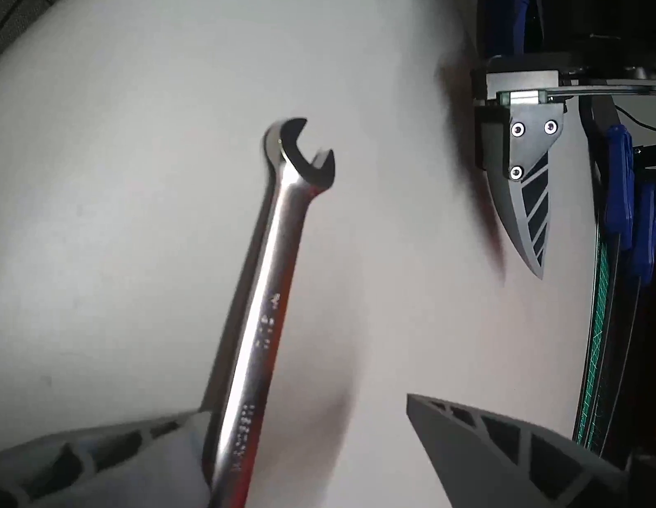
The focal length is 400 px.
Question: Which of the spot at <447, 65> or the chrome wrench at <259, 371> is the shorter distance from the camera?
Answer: The chrome wrench at <259, 371> sits closer.

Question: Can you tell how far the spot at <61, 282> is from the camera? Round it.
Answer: That's 8 centimeters.

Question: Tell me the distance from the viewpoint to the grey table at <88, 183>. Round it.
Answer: The depth is 8 centimeters.

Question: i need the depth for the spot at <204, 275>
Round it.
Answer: The spot at <204, 275> sits about 10 centimeters away.

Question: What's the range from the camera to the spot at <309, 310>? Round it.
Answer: 12 centimeters, roughly.

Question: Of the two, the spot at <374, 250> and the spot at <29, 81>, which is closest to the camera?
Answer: Looks like the spot at <29, 81>.

